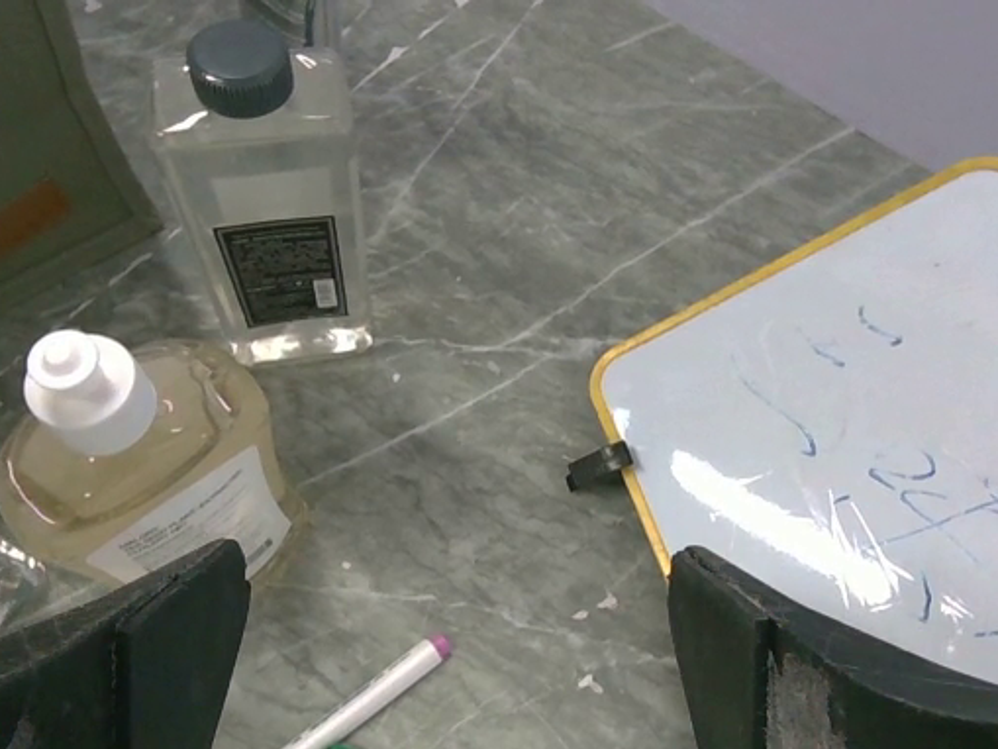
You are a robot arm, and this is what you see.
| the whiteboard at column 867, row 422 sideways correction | 17 cm right |
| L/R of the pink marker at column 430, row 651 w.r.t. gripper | Left |
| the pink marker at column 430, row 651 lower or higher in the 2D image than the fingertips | Lower |
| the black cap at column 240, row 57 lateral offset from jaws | 8 cm left |
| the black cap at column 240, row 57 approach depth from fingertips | 20 cm |
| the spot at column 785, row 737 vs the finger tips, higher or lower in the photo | Lower |
